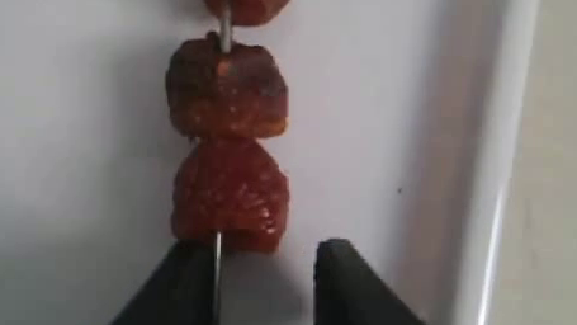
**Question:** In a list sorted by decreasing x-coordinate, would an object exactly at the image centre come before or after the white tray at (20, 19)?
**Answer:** Before

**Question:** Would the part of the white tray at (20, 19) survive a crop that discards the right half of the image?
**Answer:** Yes

